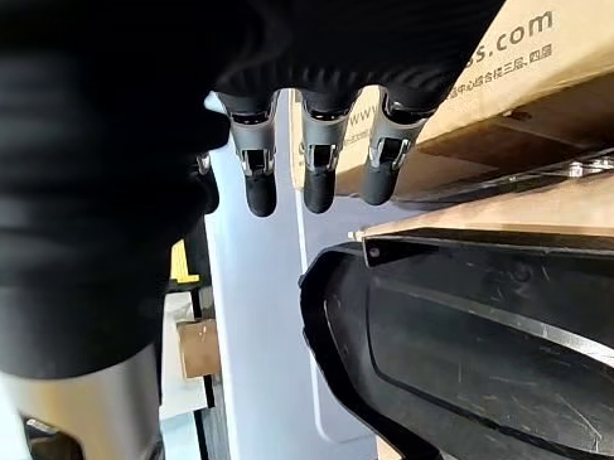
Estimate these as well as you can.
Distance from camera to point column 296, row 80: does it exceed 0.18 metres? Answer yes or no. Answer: no
